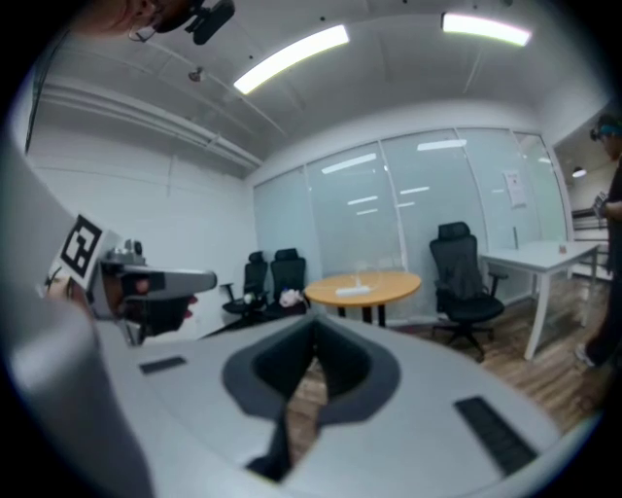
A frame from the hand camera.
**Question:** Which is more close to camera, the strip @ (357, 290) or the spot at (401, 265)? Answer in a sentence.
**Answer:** Of the strip @ (357, 290) and the spot at (401, 265), the one in front from the camera's view is the strip @ (357, 290).

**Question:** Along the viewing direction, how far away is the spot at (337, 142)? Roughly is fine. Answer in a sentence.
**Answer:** The spot at (337, 142) lies at roughly 1.8 m from the camera.

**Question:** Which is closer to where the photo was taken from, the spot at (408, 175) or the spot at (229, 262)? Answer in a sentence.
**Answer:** Measured from the camera, the closer of the spot at (408, 175) and the spot at (229, 262) is the spot at (408, 175).

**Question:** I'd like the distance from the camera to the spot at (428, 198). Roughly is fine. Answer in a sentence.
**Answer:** The spot at (428, 198) is at a depth of 1.4 m.

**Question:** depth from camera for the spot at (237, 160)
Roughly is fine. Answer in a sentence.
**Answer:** In camera coordinates, the spot at (237, 160) has a depth of 2.1 m.

